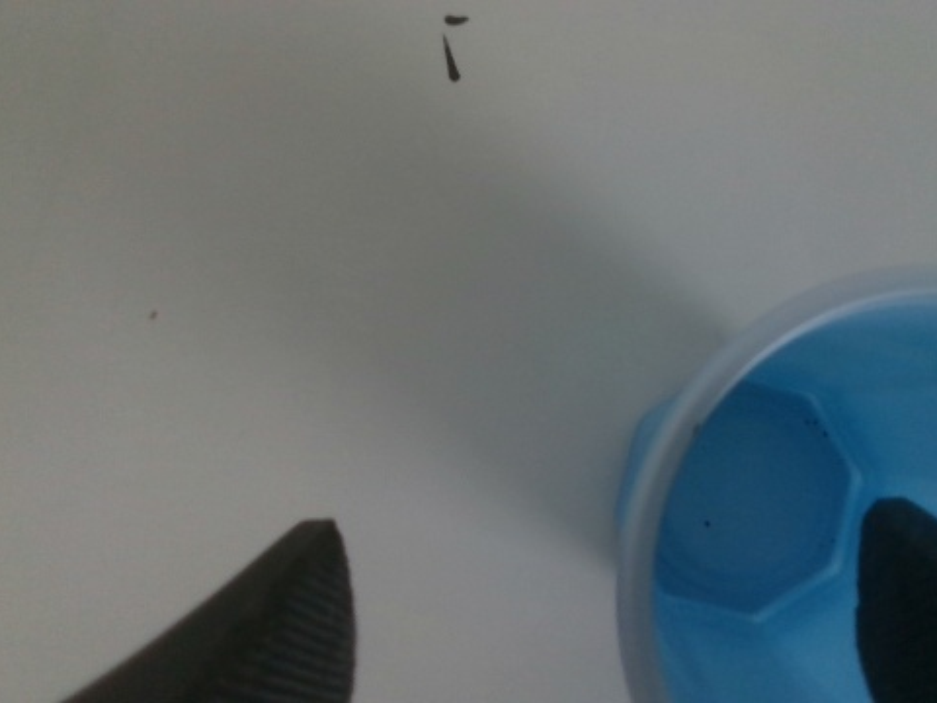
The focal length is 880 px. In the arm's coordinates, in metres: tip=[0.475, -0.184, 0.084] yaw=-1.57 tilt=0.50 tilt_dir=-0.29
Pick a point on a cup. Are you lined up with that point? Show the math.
Cup: at (736, 487)
Spot straight below the gripper: (566, 527)
Offset right in the picture ≈ 0.035 m
Offset up in the picture ≈ 0.006 m
Picture right, in the arm's axes = (cos(yaw), sin(yaw)) = (cos(-1.57), sin(-1.57)) = (0.001, -1.000)
Picture up, in the arm's axes = (-sin(yaw), cos(yaw)) = (1.000, 0.001)
Move = offset right × picture right + offset up × picture up = 0.035 × (0.001, -1.000) + 0.006 × (1.000, 0.001) = (0.006, -0.035) m
Target = tip + move = (0.475, -0.184) + (0.006, -0.035) = (0.481, -0.219) m
Length of the move = √(0.006² + (-0.035)²) = 0.036 m
Lined up (within 0.02 m)? 0.036 ≥ 0.02, so no
